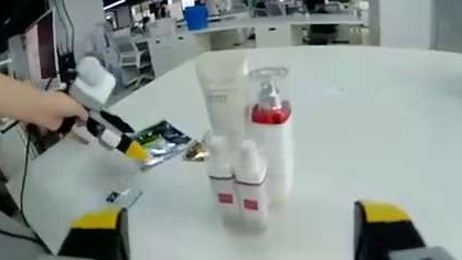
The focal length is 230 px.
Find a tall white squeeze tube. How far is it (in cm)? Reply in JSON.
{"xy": [222, 69], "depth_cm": 23.4}
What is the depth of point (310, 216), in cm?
24.4
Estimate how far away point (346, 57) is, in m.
0.840
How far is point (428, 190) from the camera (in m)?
0.222
